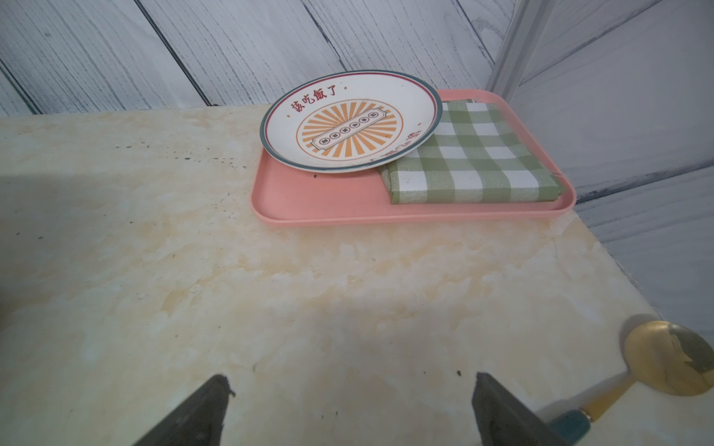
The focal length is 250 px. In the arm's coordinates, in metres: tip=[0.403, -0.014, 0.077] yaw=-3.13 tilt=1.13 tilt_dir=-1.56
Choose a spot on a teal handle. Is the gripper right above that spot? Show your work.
Teal handle: pixel (571, 425)
Where the gripper would land: (352, 403)
Gap right in the picture ≈ 0.124 m
Gap up in the picture ≈ -0.008 m
Picture right, in the arm's axes = (cos(yaw), sin(yaw)) = (cos(-3.13), sin(-3.13)) = (-1.000, -0.012)
Picture up, in the arm's axes = (-sin(yaw), cos(yaw)) = (0.012, -1.000)
Move = gap right * picture right + gap up * picture up = 0.124 * (-1.000, -0.012) + (-0.008) * (0.012, -1.000) = (-0.124, 0.007) m
Target = tip + move = (0.403, -0.014) + (-0.124, 0.007) = (0.279, -0.007) m
Distance to move = sqrt((-0.124)^2 + 0.007^2) = 0.124 m
Lined up (within 0.02 m)? 0.124 >= 0.02, so no
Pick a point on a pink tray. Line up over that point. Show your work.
Pink tray: pixel (293, 199)
Where the gripper would land: (352, 403)
Gap right in the picture ≈ -0.058 m
Gap up in the picture ≈ 0.153 m
Picture right, in the arm's axes = (cos(yaw), sin(yaw)) = (cos(-3.13), sin(-3.13)) = (-1.000, -0.012)
Picture up, in the arm's axes = (-sin(yaw), cos(yaw)) = (0.012, -1.000)
Move = gap right * picture right + gap up * picture up = -0.058 * (-1.000, -0.012) + 0.153 * (0.012, -1.000) = (0.060, -0.152) m
Target = tip + move = (0.403, -0.014) + (0.060, -0.152) = (0.463, -0.166) m
Distance to move = sqrt(0.060^2 + (-0.152)^2) = 0.163 m
Lined up already (within 0.02 m)? 0.163 >= 0.02, so no
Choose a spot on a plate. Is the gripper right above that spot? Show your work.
Plate: pixel (353, 119)
Where the gripper would land: (352, 403)
Gap right in the picture ≈ -0.003 m
Gap up in the picture ≈ 0.259 m
Picture right, in the arm's axes = (cos(yaw), sin(yaw)) = (cos(-3.13), sin(-3.13)) = (-1.000, -0.012)
Picture up, in the arm's axes = (-sin(yaw), cos(yaw)) = (0.012, -1.000)
Move = gap right * picture right + gap up * picture up = -0.003 * (-1.000, -0.012) + 0.259 * (0.012, -1.000) = (0.006, -0.259) m
Target = tip + move = (0.403, -0.014) + (0.006, -0.259) = (0.409, -0.273) m
Distance to move = sqrt(0.006^2 + (-0.259)^2) = 0.259 m
Lined up (within 0.02 m)? 0.259 >= 0.02, so no
